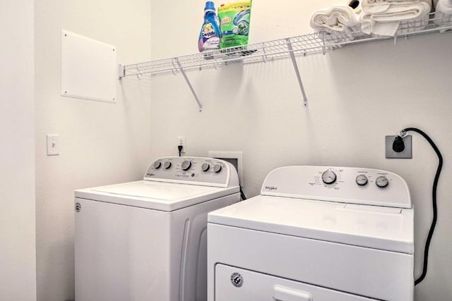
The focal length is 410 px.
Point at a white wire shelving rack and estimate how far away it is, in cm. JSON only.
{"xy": [277, 52], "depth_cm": 206.6}
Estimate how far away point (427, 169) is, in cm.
178.2
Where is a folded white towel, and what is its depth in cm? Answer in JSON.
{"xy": [336, 23], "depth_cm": 169.1}
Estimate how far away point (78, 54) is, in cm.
209.2
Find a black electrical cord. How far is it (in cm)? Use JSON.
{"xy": [433, 201], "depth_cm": 175.5}
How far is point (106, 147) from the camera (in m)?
2.260
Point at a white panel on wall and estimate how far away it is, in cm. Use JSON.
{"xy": [87, 68], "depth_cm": 214.4}
